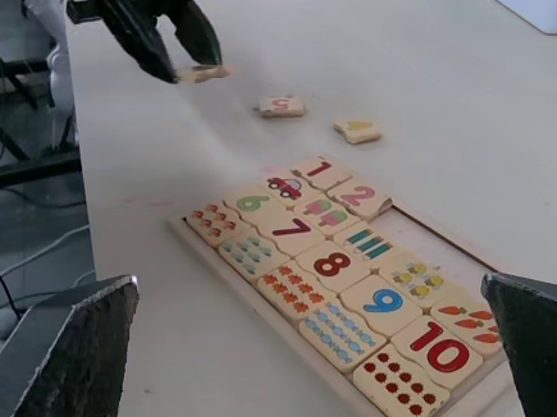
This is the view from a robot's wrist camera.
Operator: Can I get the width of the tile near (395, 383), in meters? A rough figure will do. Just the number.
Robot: 0.04
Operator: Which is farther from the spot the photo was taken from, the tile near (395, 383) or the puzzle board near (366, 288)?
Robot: puzzle board
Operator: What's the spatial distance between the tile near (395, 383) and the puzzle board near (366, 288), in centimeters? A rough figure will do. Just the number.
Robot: 6
